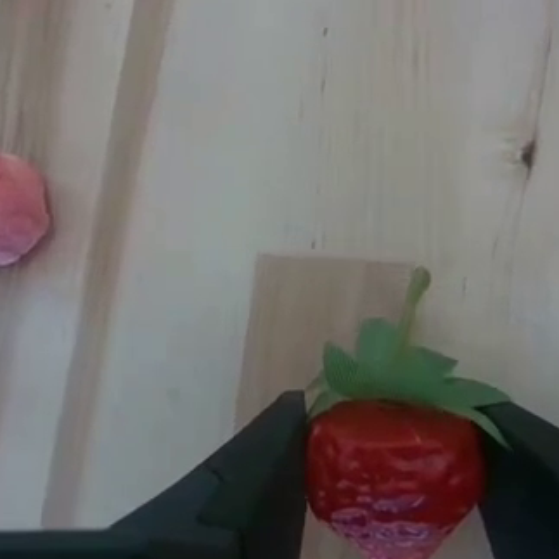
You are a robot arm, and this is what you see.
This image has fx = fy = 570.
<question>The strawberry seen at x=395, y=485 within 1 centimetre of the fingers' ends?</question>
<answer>no</answer>
